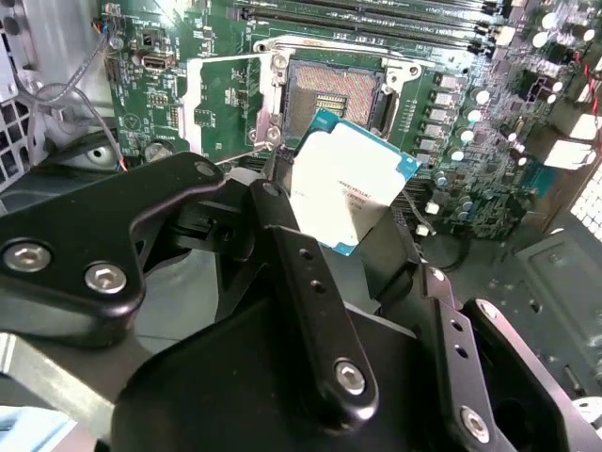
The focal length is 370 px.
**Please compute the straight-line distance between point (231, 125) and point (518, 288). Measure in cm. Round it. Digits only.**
22

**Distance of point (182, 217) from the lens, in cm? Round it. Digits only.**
10

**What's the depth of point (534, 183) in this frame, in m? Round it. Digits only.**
0.27

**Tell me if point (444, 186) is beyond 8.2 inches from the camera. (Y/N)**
Y

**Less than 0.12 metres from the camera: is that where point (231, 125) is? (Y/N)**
N

